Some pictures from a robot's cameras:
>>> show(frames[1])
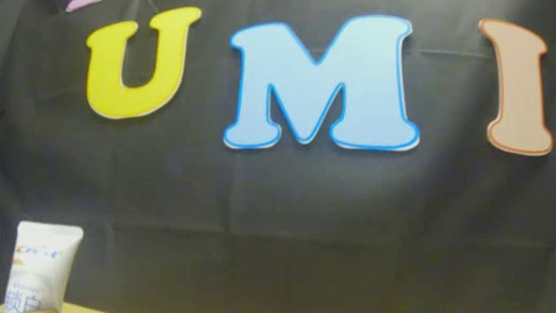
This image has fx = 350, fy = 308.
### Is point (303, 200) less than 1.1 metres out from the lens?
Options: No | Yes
Yes

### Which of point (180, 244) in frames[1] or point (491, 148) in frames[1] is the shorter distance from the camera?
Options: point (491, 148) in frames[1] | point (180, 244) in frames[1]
point (491, 148) in frames[1]

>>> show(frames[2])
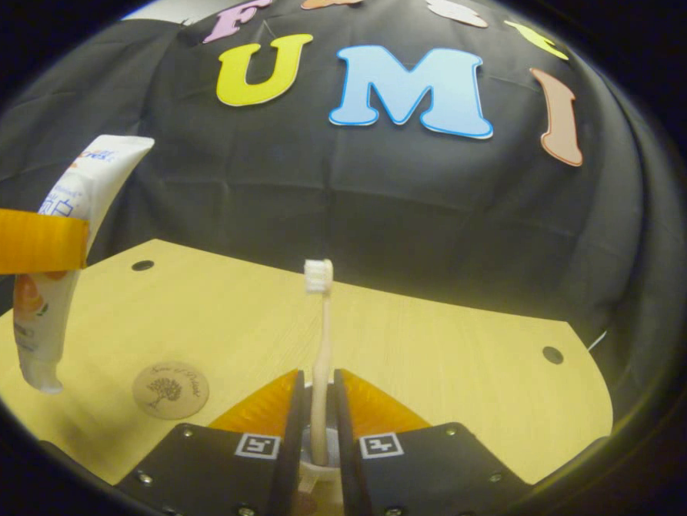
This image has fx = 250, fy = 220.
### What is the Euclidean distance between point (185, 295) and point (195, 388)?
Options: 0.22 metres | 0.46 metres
0.22 metres

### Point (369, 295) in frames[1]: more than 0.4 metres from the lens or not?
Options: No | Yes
Yes

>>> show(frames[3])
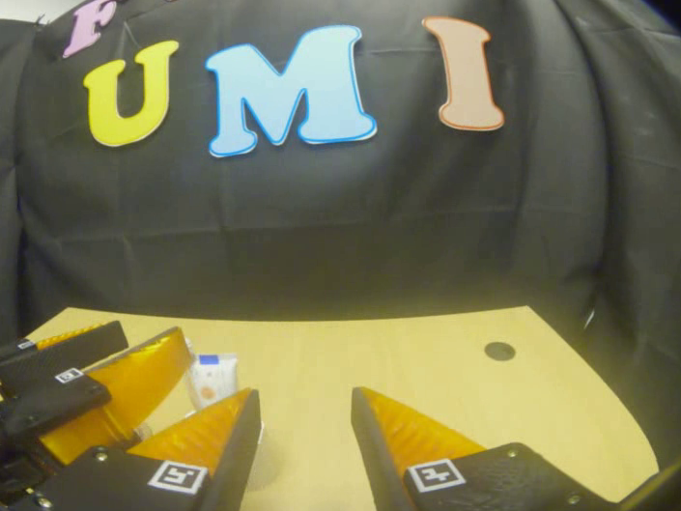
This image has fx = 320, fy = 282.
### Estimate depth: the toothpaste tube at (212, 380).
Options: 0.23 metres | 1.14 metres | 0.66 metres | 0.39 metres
0.23 metres

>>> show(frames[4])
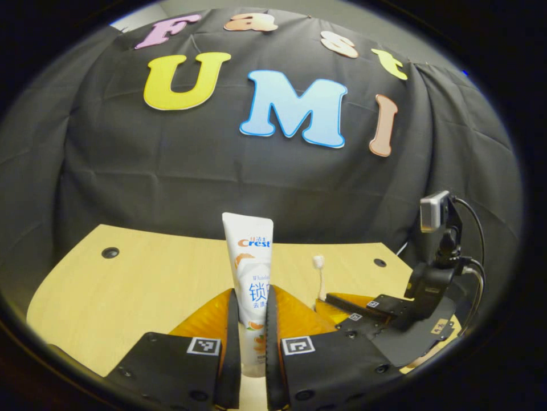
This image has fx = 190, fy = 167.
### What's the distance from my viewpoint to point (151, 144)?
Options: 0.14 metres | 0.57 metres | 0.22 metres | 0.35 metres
0.57 metres

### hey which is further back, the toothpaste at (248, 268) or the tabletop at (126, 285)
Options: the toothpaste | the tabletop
the tabletop

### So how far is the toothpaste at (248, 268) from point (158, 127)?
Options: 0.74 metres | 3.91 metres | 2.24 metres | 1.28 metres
0.74 metres

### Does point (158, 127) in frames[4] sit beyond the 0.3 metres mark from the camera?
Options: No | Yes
Yes

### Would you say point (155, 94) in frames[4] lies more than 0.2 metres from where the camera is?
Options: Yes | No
Yes

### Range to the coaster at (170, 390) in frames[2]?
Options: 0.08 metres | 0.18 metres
0.18 metres

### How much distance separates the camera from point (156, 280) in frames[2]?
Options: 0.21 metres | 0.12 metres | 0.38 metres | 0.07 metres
0.38 metres

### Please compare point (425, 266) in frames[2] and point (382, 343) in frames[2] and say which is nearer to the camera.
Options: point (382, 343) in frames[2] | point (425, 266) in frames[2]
point (382, 343) in frames[2]

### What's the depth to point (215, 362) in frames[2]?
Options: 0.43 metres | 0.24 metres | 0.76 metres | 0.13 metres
0.24 metres

